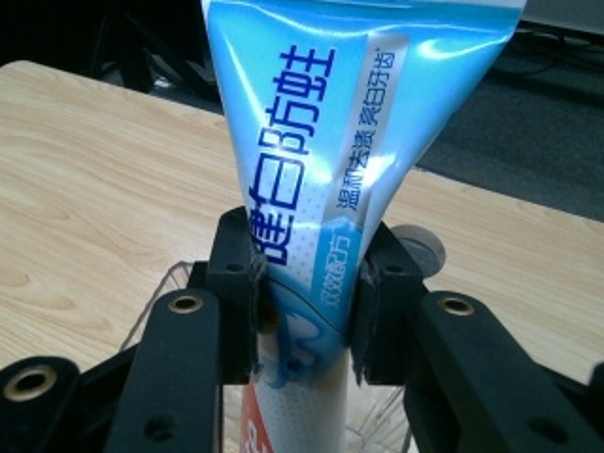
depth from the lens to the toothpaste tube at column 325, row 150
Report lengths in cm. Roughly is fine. 8 cm
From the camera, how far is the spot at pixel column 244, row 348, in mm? 77 mm
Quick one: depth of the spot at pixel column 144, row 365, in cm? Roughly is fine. 6 cm
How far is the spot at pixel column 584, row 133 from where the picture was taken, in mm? 1345 mm
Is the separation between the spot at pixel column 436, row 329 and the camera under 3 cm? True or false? false
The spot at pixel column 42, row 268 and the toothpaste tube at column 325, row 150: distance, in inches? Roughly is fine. 12 in
